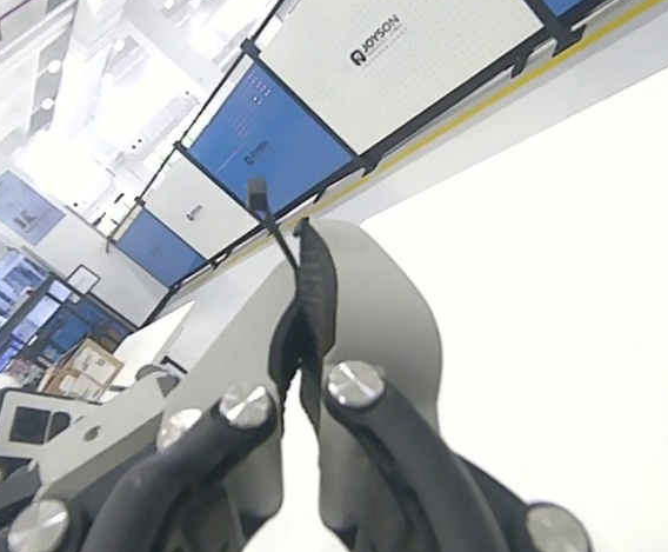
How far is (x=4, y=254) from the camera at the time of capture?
447.3 centimetres

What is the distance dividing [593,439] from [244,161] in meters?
3.358

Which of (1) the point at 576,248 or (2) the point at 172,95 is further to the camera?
(2) the point at 172,95

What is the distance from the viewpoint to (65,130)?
731.8 cm

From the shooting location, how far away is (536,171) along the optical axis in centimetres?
47.5

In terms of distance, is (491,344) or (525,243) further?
(525,243)

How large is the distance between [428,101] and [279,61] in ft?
2.711

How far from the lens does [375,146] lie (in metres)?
2.973

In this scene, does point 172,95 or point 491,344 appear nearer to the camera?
point 491,344

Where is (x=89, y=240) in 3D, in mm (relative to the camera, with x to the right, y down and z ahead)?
(-2142, -332, 4588)

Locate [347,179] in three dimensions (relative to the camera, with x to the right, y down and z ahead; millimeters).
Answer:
(99, -603, 3237)

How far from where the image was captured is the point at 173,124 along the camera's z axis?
25.846 feet

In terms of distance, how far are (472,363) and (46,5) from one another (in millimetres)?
8827

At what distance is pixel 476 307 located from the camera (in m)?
0.412

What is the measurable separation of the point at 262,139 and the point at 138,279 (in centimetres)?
212.7

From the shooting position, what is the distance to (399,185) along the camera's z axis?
2495 mm

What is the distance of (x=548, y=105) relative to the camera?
75.37 inches
